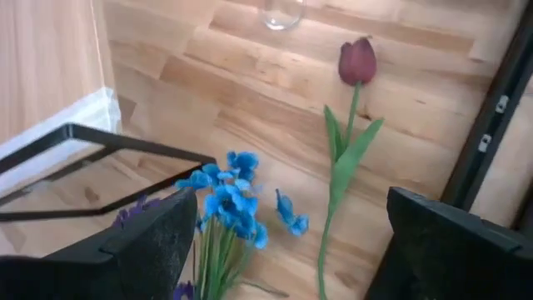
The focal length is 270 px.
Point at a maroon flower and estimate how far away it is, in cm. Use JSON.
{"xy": [356, 61], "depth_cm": 26.1}
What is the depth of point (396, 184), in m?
0.26
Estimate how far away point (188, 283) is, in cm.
32.0
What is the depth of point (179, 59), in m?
0.38
